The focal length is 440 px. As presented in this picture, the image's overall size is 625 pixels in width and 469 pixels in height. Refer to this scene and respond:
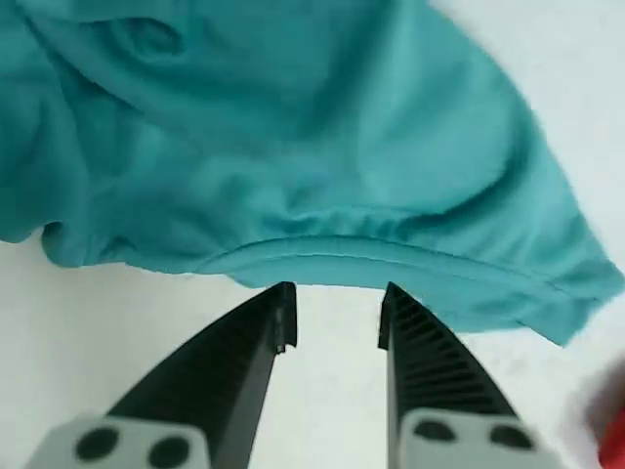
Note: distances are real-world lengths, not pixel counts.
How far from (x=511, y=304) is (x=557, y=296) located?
21 millimetres

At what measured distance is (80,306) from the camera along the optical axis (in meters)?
0.200

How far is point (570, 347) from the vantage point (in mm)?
212

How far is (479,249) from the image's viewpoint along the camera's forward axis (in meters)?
0.196

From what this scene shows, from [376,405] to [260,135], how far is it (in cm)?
14.2

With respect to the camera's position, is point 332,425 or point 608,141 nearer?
point 608,141

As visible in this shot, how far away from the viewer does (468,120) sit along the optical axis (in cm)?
18.2

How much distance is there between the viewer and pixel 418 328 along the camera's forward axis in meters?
0.109

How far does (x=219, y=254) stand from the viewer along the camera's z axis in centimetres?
19.5

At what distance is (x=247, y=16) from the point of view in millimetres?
170

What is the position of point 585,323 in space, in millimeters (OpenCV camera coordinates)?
(124, 42, 209)

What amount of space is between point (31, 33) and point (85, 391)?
0.525ft

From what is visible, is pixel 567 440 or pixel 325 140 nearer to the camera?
pixel 325 140

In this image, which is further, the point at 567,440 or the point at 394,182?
the point at 567,440

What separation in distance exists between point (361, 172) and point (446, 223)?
0.144 feet

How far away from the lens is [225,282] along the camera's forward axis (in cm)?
19.9

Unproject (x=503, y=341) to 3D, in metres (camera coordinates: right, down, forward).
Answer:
(0.086, 0.051, 0.211)

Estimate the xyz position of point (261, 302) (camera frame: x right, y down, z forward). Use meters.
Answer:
(-0.017, 0.019, 0.124)

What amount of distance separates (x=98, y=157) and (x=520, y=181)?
0.589 ft

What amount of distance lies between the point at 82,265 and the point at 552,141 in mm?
208

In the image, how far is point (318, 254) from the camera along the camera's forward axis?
0.645 feet
